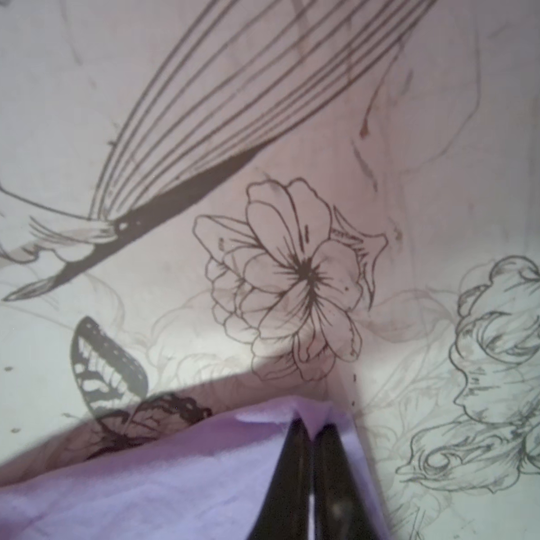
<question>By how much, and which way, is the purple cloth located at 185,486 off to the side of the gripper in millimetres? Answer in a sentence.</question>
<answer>Measured left/right from the fingertips, the purple cloth located at 185,486 sits 45 mm left.</answer>
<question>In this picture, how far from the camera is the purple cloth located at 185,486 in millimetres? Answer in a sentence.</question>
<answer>The purple cloth located at 185,486 lies at roughly 106 mm from the camera.</answer>
